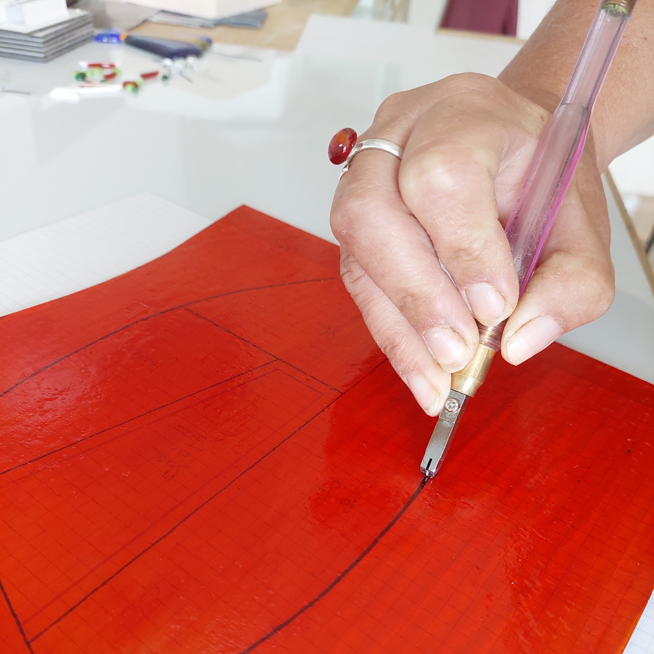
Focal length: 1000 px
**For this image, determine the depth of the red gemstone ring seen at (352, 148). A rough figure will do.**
12 in

